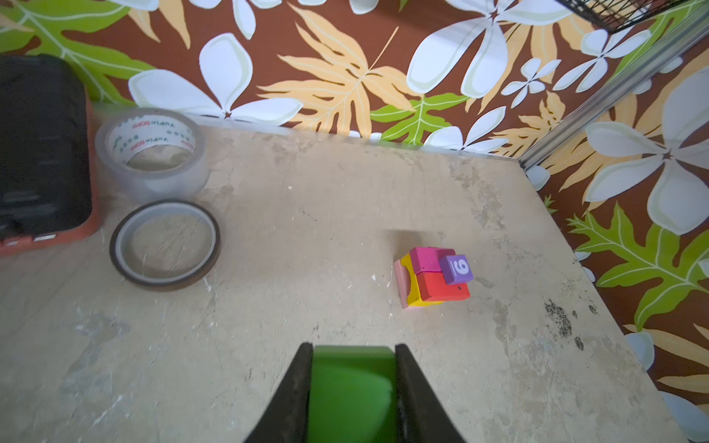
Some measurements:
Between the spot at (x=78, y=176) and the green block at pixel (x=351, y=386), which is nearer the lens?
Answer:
the green block at pixel (x=351, y=386)
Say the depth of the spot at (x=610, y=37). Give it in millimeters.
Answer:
approx. 426 millimeters
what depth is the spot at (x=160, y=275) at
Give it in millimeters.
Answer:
approx. 247 millimeters
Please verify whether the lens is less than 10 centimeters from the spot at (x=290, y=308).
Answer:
no
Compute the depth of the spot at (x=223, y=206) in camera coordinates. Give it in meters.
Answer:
approx. 0.305 meters
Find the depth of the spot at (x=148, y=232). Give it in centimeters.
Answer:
approx. 26.2 centimeters
